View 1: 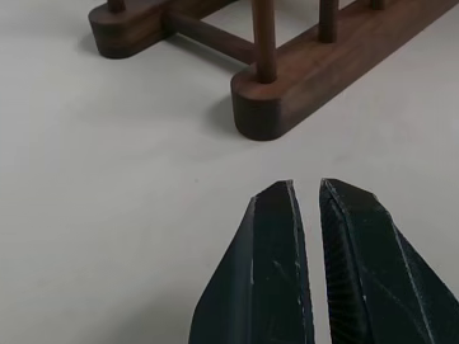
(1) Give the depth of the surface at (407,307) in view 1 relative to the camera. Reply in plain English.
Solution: In camera coordinates, the surface at (407,307) in view 1 has a depth of 6.4cm.
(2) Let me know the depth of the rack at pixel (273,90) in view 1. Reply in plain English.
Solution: From the look of it, the rack at pixel (273,90) in view 1 is 17.9cm from the camera.
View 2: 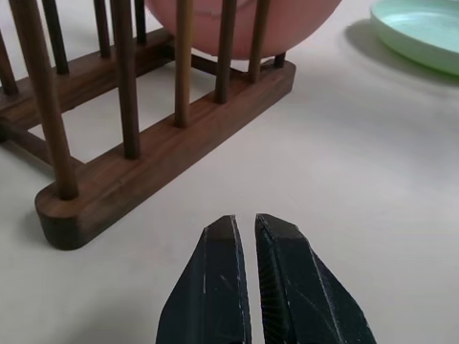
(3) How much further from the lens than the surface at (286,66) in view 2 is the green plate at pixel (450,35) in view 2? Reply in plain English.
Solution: The green plate at pixel (450,35) in view 2 is farther from the camera than the surface at (286,66) in view 2 by 14.0cm.
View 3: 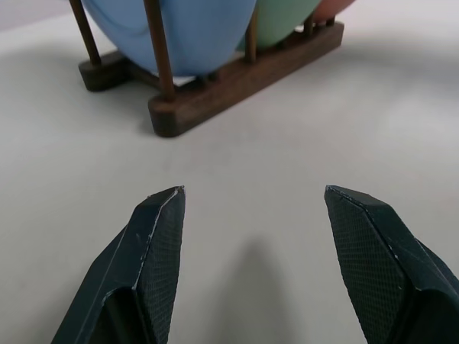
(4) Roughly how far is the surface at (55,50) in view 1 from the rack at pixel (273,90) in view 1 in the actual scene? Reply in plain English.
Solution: In the real scene, the surface at (55,50) in view 1 and the rack at pixel (273,90) in view 1 are separated by 12.6cm, point to point.
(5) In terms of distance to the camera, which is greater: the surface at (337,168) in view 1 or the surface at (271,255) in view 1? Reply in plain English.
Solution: For the surface at (337,168) in view 1 versus the surface at (271,255) in view 1, the deeper object is the surface at (337,168) in view 1.
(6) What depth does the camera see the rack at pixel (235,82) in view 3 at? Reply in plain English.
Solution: In camera coordinates, the rack at pixel (235,82) in view 3 has a depth of 20.7cm.
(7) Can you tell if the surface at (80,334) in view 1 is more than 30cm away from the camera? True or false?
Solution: false
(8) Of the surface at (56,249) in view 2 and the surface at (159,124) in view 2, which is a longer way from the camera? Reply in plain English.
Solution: Looking at the surface at (56,249) in view 2 and the surface at (159,124) in view 2, the one further back is the surface at (159,124) in view 2.
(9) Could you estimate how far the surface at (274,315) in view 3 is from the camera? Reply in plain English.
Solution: The surface at (274,315) in view 3 sits 10.6cm from the camera.
